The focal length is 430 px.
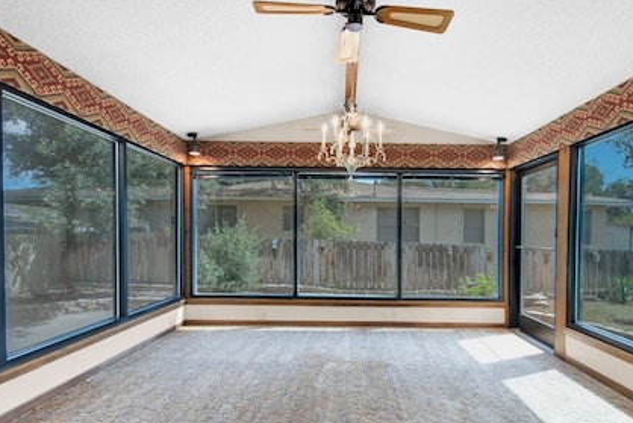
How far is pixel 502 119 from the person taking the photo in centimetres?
485

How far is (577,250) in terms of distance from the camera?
4.11m

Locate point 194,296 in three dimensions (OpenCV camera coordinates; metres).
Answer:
(-1.68, 1.20, 6.01)

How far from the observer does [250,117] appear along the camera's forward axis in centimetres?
552

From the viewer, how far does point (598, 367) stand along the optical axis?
136 inches

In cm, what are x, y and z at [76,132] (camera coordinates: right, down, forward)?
(-210, -67, 401)

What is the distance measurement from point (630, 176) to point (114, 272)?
16.4ft

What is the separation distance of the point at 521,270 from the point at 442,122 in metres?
2.20

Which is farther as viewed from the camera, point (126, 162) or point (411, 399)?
point (126, 162)

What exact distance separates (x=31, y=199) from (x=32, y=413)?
154 cm

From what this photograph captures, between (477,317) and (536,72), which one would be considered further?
(477,317)

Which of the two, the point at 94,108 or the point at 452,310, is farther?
the point at 452,310

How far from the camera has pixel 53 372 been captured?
3.33 m

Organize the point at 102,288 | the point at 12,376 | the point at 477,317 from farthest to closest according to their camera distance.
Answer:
the point at 477,317 → the point at 102,288 → the point at 12,376

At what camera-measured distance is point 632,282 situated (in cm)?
372

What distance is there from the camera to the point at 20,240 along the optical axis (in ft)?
10.7

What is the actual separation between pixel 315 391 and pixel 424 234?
3.24 m

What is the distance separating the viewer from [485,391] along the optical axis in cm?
323

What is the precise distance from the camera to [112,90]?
13.7 feet

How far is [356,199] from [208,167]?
6.84 feet

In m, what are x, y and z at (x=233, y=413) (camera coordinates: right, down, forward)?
(-0.57, 1.40, 2.91)

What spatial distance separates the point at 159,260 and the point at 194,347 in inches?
56.5

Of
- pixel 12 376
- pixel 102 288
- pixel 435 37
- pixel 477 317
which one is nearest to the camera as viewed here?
pixel 12 376
